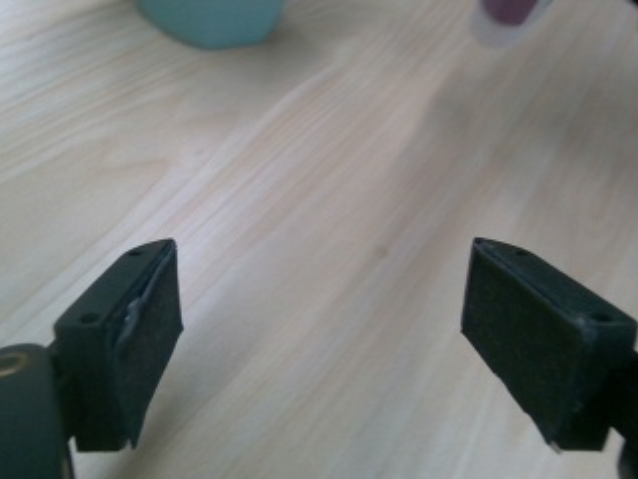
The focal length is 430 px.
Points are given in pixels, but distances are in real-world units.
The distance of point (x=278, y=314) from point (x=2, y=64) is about 5.7in.
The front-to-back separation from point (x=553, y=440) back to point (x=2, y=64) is 3.1in.
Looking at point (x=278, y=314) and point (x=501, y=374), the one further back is point (x=278, y=314).
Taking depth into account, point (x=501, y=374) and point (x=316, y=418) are 2.8in apart.
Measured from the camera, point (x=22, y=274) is 5.0in away.
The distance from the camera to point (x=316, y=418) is 5.7in.
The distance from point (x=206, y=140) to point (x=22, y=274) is 3.3in.
